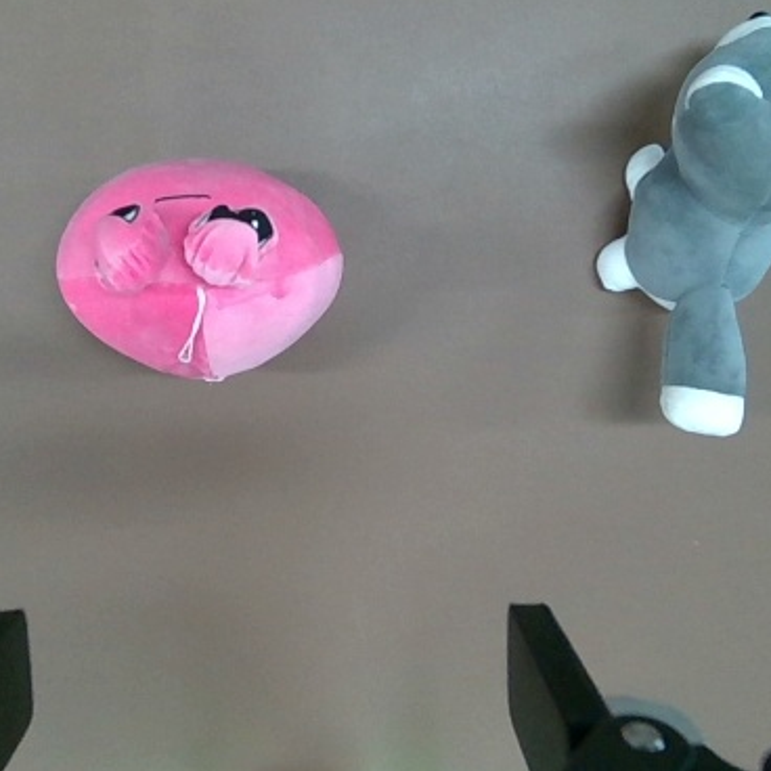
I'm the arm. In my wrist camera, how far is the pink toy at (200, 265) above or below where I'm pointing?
up by 2.4 in
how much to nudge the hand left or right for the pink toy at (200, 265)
left by 2.1 in
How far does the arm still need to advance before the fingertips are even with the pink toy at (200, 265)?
around 11.4 in
